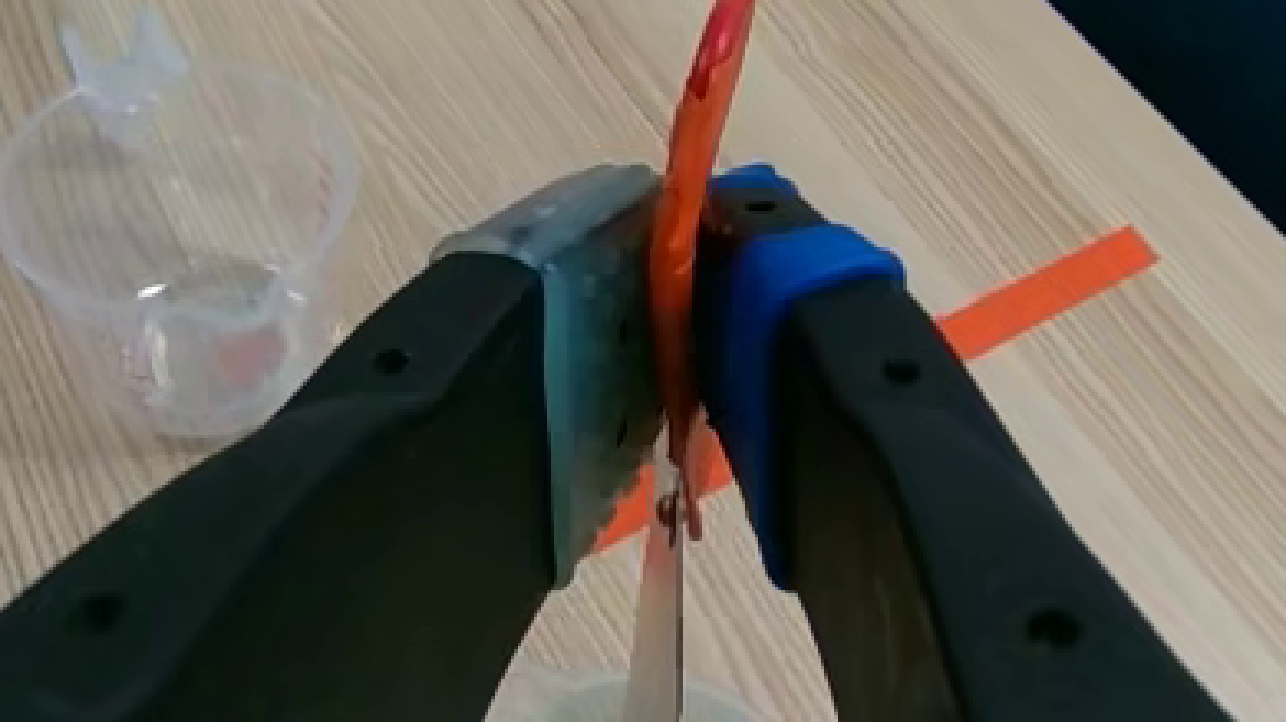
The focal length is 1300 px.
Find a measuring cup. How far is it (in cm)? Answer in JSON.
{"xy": [225, 179], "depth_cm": 40.7}
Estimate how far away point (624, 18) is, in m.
0.559
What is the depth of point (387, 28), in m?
0.525
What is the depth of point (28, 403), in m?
0.392
